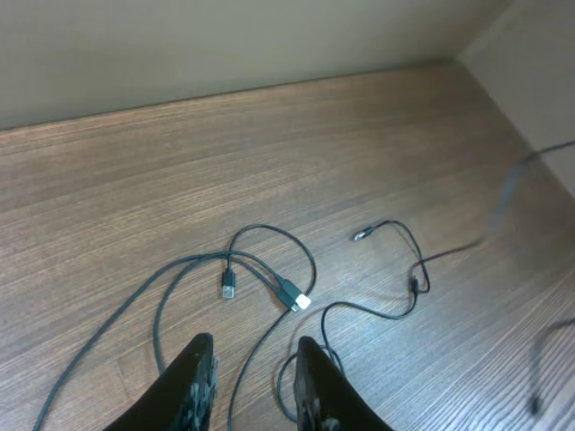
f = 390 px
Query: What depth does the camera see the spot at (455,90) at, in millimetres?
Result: The depth is 894 millimetres.
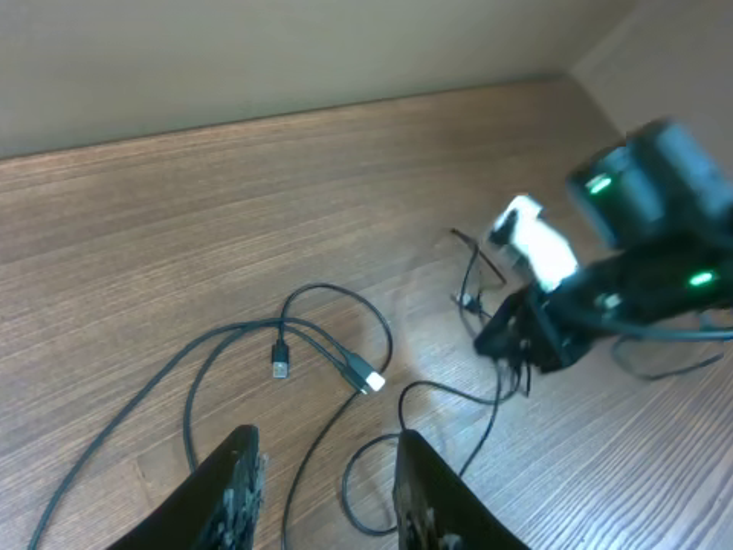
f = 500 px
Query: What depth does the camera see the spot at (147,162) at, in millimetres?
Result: The depth is 472 millimetres.
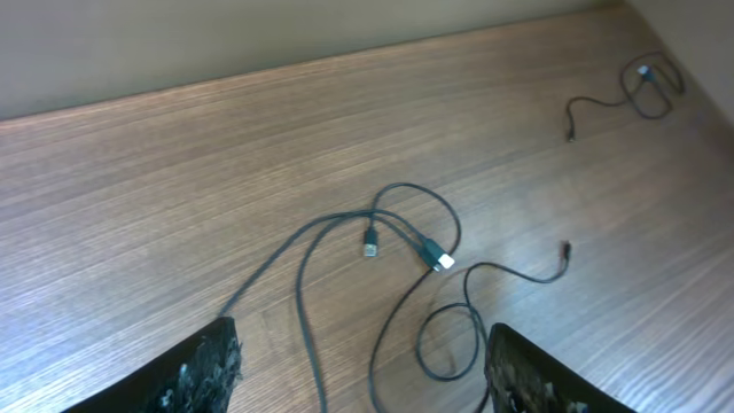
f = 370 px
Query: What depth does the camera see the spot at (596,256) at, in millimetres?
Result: The depth is 517 millimetres.
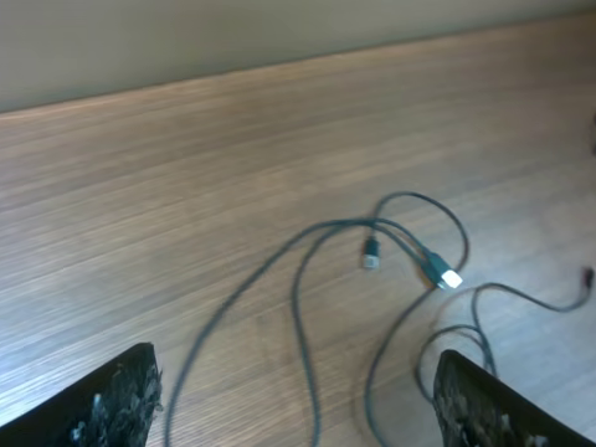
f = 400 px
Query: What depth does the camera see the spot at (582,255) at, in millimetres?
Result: The depth is 490 millimetres.
